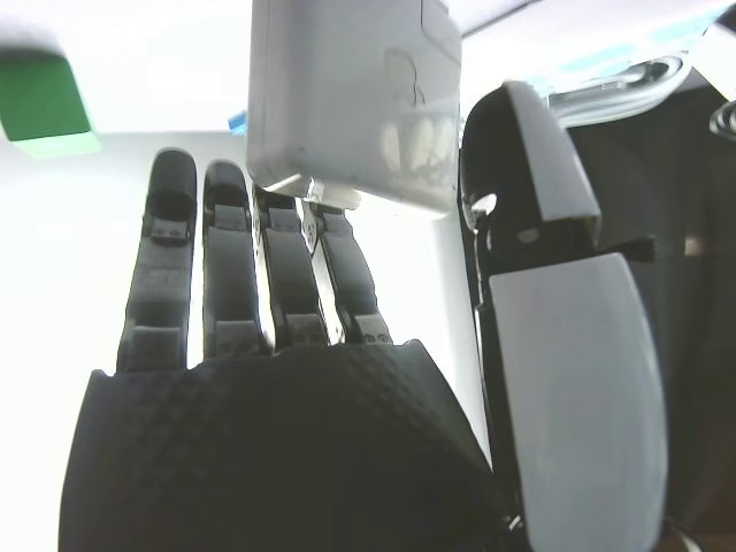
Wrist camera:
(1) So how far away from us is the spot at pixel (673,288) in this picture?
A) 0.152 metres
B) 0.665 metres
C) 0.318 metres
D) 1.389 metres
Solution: B
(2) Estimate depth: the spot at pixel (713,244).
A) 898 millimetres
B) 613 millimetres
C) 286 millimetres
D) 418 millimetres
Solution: B
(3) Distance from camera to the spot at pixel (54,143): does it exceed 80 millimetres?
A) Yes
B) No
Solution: A
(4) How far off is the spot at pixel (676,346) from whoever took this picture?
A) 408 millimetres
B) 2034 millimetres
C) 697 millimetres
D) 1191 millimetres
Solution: C
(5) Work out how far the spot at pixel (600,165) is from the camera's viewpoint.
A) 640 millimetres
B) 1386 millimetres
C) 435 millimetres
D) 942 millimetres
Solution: A
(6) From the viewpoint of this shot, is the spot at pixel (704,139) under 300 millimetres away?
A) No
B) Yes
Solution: A
